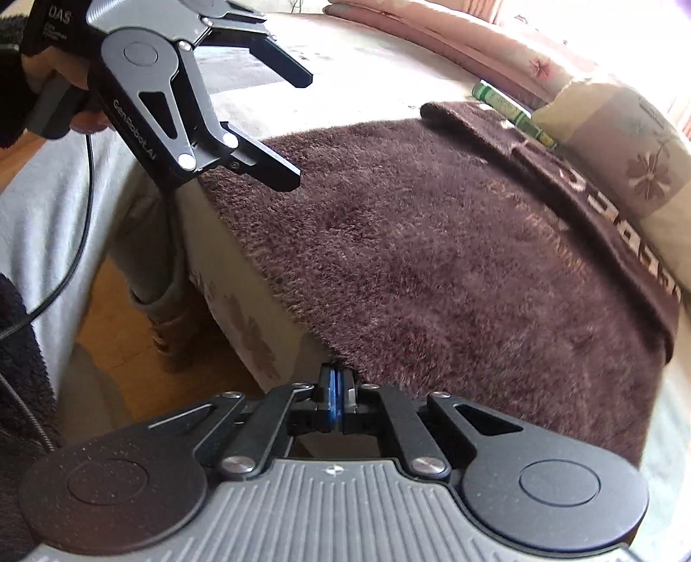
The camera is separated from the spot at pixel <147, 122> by 94 millimetres.
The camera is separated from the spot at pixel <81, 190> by 227 millimetres.
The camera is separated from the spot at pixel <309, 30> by 681 millimetres.
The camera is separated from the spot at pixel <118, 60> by 84 millimetres.
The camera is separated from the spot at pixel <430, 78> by 558 millimetres.
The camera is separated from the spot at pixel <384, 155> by 286 millimetres.
